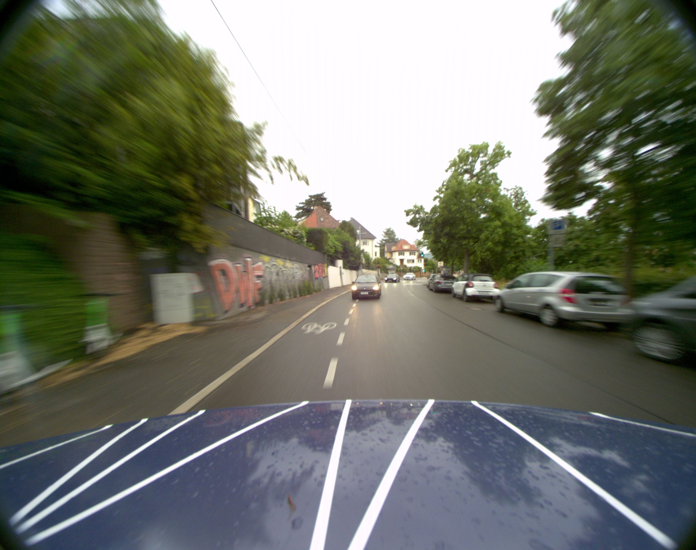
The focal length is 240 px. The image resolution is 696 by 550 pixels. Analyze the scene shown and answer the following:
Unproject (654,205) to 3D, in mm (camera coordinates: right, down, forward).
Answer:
(8743, -2063, 6999)

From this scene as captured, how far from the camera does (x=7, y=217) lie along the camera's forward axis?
496 cm

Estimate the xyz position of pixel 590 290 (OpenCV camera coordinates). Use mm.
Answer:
(6708, 351, 6811)

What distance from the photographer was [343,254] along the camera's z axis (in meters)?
30.0

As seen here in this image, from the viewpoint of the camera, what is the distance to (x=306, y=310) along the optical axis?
10574 millimetres

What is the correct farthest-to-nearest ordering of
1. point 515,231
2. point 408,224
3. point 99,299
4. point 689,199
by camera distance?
point 408,224 → point 515,231 → point 689,199 → point 99,299

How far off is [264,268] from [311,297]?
18.3 ft

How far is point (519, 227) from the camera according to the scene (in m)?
18.6

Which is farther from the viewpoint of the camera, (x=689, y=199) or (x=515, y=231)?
(x=515, y=231)

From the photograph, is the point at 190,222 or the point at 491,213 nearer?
the point at 190,222

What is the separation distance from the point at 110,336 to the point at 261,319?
3.83 metres

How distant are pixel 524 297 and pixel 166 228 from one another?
36.4 feet

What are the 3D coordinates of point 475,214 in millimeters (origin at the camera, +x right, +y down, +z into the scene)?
(11471, -5721, 22246)

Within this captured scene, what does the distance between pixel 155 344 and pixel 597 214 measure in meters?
24.2

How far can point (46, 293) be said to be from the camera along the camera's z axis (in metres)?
4.44

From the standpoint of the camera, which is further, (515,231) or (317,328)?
(515,231)

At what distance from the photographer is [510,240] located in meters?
19.1

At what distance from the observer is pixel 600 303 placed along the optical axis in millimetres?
6332

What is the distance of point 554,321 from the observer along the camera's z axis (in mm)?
6703

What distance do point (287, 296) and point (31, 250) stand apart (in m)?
9.32

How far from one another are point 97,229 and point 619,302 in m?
12.4

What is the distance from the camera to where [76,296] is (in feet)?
15.7

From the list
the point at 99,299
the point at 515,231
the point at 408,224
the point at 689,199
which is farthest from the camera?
the point at 408,224
